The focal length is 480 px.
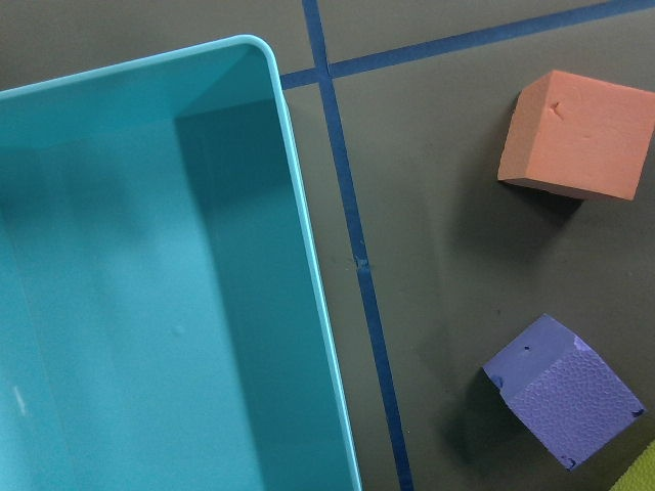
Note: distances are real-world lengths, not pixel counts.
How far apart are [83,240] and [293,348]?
172mm

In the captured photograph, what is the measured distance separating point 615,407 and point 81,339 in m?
0.37

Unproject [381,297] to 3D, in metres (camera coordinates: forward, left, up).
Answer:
(0.343, -0.038, -0.035)

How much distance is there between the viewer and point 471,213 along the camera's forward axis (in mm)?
331

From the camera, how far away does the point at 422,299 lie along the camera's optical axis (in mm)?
341

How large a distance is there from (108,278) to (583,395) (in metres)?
0.33

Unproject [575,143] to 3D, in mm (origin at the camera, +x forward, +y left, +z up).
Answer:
(267, -139, 59)

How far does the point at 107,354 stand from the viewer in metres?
0.36

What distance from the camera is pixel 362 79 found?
1.062ft

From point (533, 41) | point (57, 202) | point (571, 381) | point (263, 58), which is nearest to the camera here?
point (263, 58)

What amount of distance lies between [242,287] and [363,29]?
19.8 cm

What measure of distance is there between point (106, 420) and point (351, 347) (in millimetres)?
197

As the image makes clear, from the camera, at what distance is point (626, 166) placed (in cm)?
26.6

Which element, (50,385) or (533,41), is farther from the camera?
(50,385)

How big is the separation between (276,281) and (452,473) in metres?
0.20

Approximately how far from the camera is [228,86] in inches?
11.31

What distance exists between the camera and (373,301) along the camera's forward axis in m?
0.34

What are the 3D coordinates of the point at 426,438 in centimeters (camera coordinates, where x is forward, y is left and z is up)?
(35.5, -7.3, -14.2)

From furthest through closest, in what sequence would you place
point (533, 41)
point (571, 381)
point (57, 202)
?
1. point (57, 202)
2. point (533, 41)
3. point (571, 381)

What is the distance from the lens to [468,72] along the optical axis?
1.047 feet

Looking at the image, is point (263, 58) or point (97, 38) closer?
point (263, 58)

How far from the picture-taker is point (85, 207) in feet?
1.13

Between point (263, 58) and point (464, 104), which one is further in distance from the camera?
point (464, 104)
